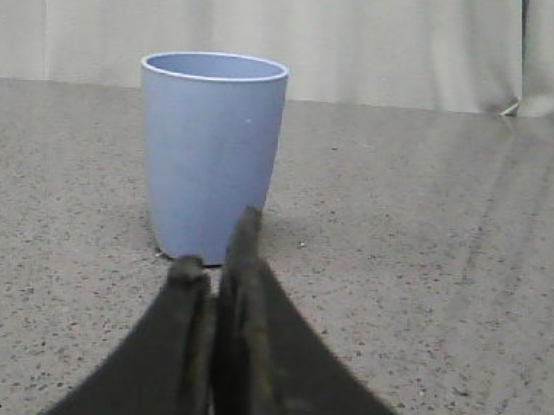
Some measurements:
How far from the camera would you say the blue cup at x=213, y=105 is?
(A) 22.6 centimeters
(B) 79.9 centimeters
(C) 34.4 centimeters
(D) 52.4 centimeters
C
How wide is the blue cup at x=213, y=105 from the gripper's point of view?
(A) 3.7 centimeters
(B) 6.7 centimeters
B
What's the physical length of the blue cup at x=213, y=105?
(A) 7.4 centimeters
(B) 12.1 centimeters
B
